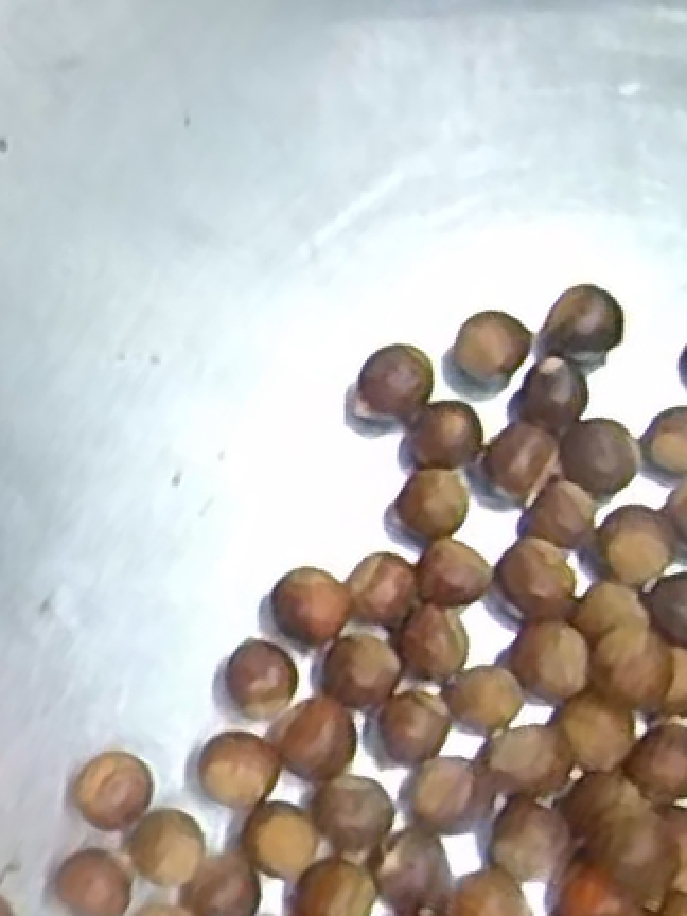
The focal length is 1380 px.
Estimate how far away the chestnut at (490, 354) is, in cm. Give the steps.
Edges: (512, 316), (467, 383)
True span ≈ 2.7 cm
Span in the image = √((512 - 467)² + (383 - 316)²) = 81 px
Depth = focal length · true span / span in the image = 1380 · 2.7 / 81 = 46.0 cm
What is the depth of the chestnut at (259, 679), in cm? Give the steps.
Edges: (259, 639), (259, 720)
True span ≈ 2.5 cm
Span in the image = 720 - 639 = 81 px
Depth = focal length · true span / span in the image = 1380 · 2.5 / 81 = 42.6 cm
